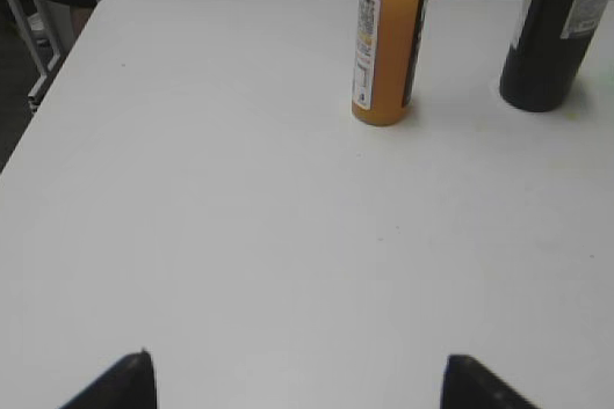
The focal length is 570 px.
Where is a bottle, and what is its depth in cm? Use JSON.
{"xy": [390, 7], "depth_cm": 41.2}
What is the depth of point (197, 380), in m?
0.345
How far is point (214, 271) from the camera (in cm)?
39.6
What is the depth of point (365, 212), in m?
0.429
